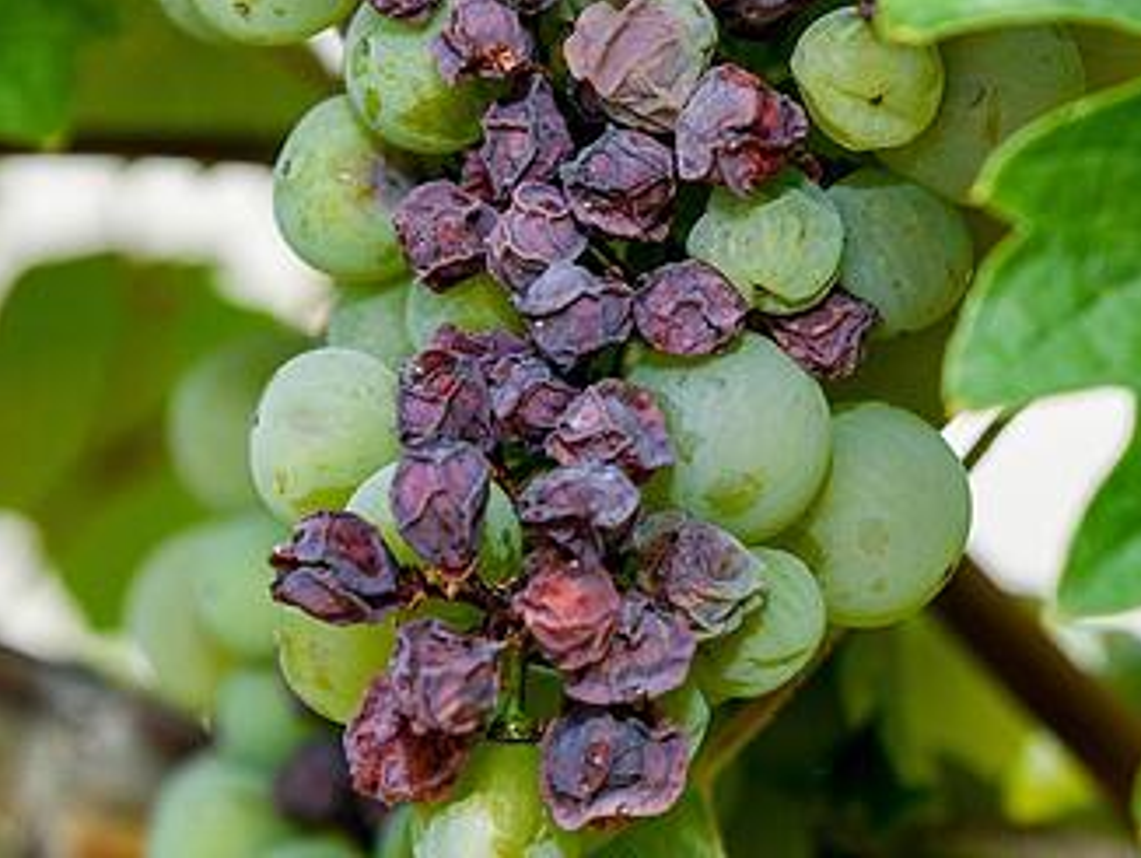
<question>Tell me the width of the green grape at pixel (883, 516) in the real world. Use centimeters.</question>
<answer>1.5 centimeters</answer>
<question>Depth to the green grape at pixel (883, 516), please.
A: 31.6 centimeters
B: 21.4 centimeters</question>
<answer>A</answer>
